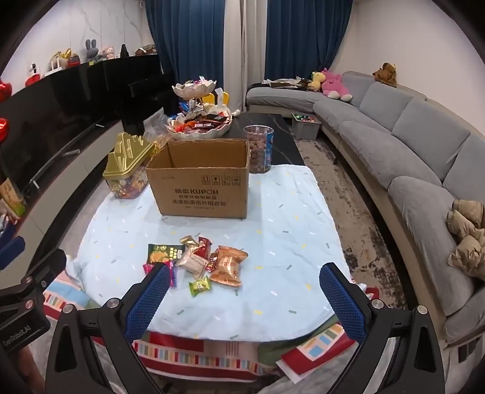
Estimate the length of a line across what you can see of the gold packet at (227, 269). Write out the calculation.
Actual span ≈ 7.4 cm
Opposite edges: (224, 284), (233, 247)
Span in pixels = √((233 − 224)² + (284 − 247)²) = 38 px
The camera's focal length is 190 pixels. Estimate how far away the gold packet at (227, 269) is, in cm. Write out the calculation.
Distance = focal length × actual span / span in pixels = 190 × 7.4 / 38 = 37.0 cm
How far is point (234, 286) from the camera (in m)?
0.33
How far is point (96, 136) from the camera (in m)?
1.18
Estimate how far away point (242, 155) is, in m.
0.50
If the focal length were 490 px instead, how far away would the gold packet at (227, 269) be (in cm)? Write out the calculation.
Distance = focal length × actual span / span in pixels = 490 × 7.4 / 38 = 95.4 cm
